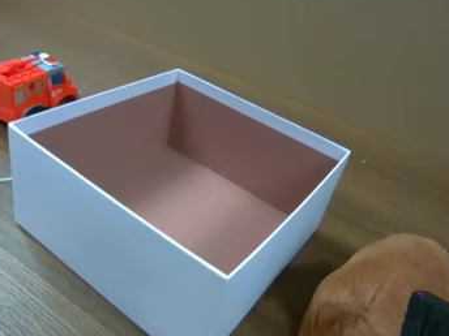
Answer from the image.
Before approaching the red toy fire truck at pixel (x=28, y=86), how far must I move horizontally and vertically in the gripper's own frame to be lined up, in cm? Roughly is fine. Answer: left 18 centimeters / down 4 centimeters
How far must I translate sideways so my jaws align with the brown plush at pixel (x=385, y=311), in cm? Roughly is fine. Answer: right 11 centimeters
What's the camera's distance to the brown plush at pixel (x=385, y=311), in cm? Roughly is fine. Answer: 25 centimeters
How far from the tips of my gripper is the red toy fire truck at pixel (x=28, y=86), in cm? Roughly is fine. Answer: 38 centimeters
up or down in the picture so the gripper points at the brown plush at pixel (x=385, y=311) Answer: down
